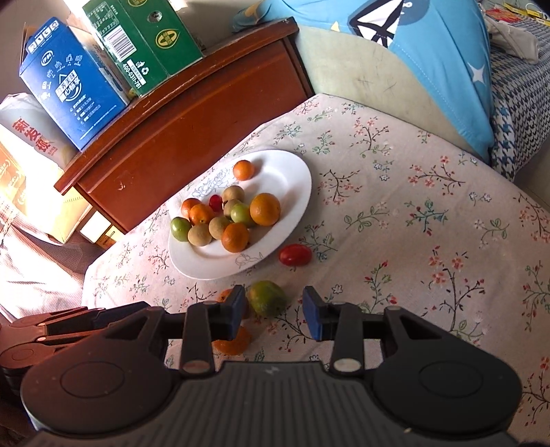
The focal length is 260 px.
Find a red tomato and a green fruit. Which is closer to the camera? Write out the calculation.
Red tomato: at (295, 254), depth: about 22.7 cm
Green fruit: at (266, 297), depth: about 20.3 cm
Comparison: 20.3 < 22.7
Closer to the camera: green fruit
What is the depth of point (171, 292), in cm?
28.7
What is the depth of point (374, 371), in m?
0.053
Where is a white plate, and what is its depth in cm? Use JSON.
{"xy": [296, 179], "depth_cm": 29.4}
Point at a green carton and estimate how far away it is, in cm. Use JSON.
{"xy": [148, 41], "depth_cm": 25.4}
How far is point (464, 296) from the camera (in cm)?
14.7
